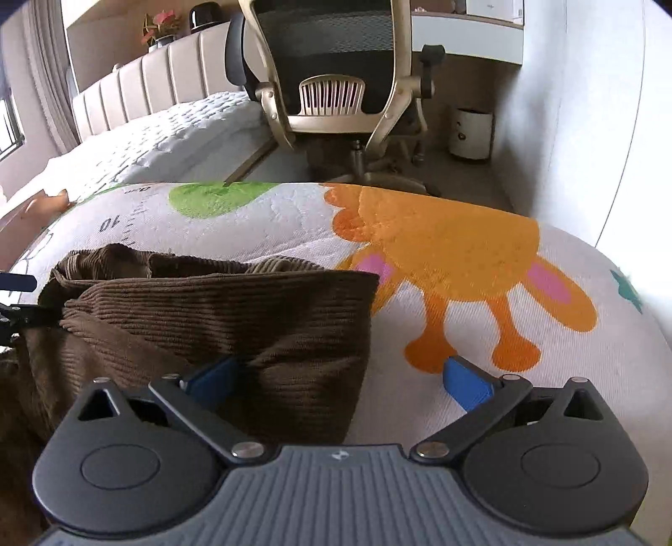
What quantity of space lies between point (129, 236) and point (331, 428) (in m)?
0.253

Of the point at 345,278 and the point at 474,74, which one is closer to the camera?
the point at 345,278

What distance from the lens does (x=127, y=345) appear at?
0.370 ft

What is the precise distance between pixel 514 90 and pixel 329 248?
4.003 ft

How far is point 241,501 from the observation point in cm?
4.2

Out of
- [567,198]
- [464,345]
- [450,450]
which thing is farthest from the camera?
[567,198]

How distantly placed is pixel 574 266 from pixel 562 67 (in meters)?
0.898

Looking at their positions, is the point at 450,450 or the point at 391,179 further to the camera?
the point at 391,179

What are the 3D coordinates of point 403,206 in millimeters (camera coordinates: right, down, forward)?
(47, -62, 228)

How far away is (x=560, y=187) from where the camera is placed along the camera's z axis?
75.0cm

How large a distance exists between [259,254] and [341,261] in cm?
5.7

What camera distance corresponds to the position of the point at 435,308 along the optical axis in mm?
166

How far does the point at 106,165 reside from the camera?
568 millimetres

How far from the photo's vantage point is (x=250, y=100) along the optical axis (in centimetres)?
77.3

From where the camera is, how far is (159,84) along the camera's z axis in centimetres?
102.3

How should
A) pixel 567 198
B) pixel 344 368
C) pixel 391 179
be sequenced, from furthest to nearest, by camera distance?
1. pixel 391 179
2. pixel 567 198
3. pixel 344 368

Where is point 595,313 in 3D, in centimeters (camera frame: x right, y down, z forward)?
(16.2, 1.7, 15.0)

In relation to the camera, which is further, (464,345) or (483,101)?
(483,101)

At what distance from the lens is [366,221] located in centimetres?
21.6

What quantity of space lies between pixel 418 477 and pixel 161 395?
0.069 metres

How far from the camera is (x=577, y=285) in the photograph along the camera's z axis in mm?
166

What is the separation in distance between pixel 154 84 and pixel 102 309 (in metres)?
1.511

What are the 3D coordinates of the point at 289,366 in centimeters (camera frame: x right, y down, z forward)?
(-2.0, 3.1, 11.9)
